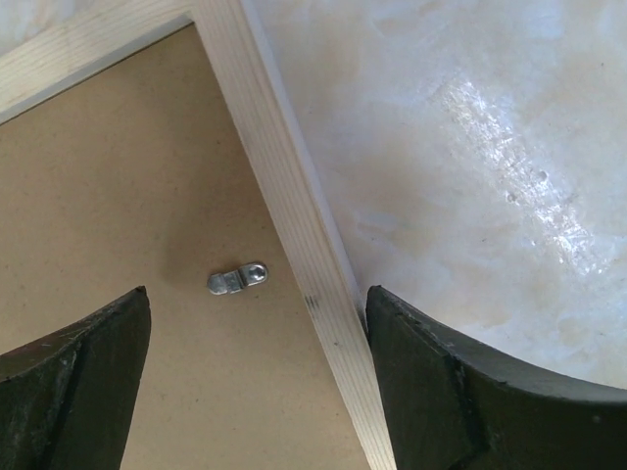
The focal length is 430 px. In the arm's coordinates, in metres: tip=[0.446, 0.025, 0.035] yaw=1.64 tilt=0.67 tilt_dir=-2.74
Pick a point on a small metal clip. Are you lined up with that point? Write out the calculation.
Small metal clip: pixel (227, 283)
Going straight down, the gripper lands at: (263, 289)
Error right in the picture ≈ -0.013 m
Error up in the picture ≈ 0.002 m
Picture right, in the arm's axes = (cos(yaw), sin(yaw)) = (cos(1.64), sin(1.64)) = (-0.069, 0.998)
Picture up, in the arm's axes = (-sin(yaw), cos(yaw)) = (-0.998, -0.069)
Move = error right × picture right + error up × picture up = -0.013 × (-0.069, 0.998) + 0.002 × (-0.998, -0.069) = (-0.001, -0.013) m
New position = tip + move = (0.446, 0.025) + (-0.001, -0.013) = (0.445, 0.012) m
Length of the move = √((-0.001)² + (-0.013)²) = 0.013 m
Lined up (within 0.02 m)? 0.013 < 0.02, so yes
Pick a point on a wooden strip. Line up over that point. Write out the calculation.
Wooden strip: pixel (230, 29)
Going straight down, the gripper lands at: (263, 289)
Error right in the picture ≈ -0.009 m
Error up in the picture ≈ 0.086 m
Picture right, in the arm's axes = (cos(yaw), sin(yaw)) = (cos(1.64), sin(1.64)) = (-0.069, 0.998)
Picture up, in the arm's axes = (-sin(yaw), cos(yaw)) = (-0.998, -0.069)
Move = error right × picture right + error up × picture up = -0.009 × (-0.069, 0.998) + 0.086 × (-0.998, -0.069) = (-0.085, -0.015) m
New position = tip + move = (0.446, 0.025) + (-0.085, -0.015) = (0.361, 0.010) m
Length of the move = √((-0.085)² + (-0.015)²) = 0.086 m
Lined up already (within 0.02 m)? 0.086 ≥ 0.02, so no
